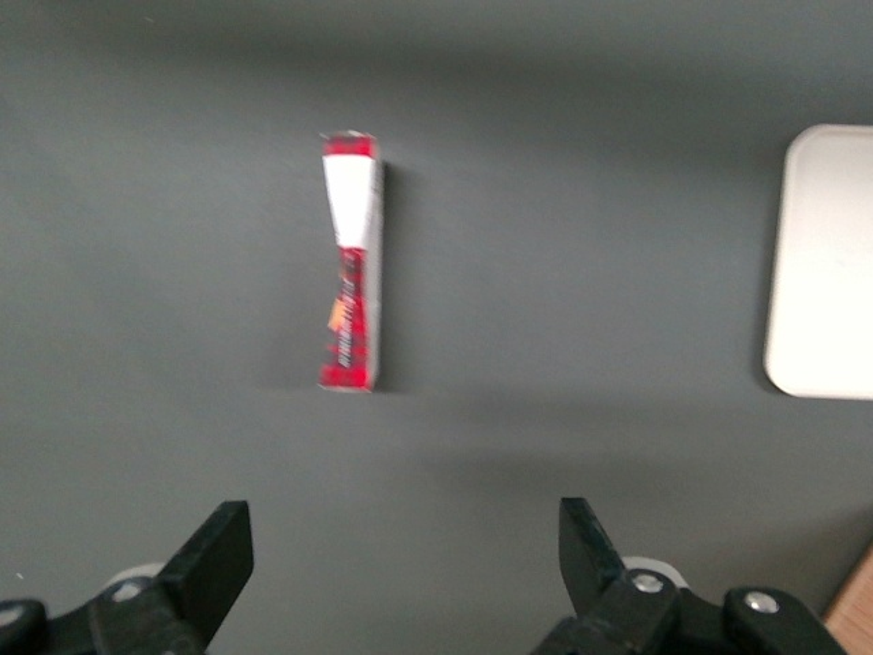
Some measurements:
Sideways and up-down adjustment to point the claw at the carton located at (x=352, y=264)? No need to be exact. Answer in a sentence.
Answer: To line the gripper up with the carton located at (x=352, y=264), it should move 6 centimetres left and 6 centimetres up.
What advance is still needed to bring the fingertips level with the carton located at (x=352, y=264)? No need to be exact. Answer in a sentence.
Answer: The approach depth from the fingertips to the carton located at (x=352, y=264) is about 28 centimetres.
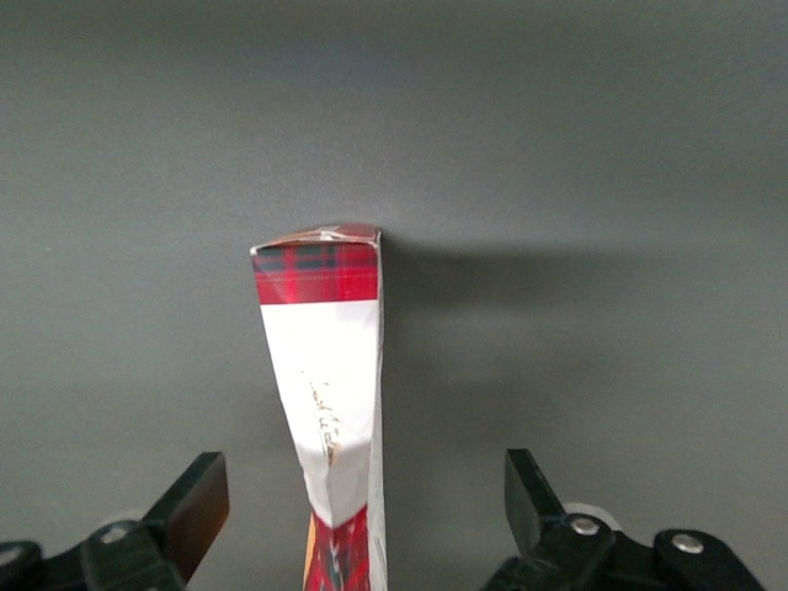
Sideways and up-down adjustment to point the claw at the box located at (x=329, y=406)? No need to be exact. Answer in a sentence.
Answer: To line the gripper up with the box located at (x=329, y=406), it should move 1 centimetre left and 2 centimetres up.
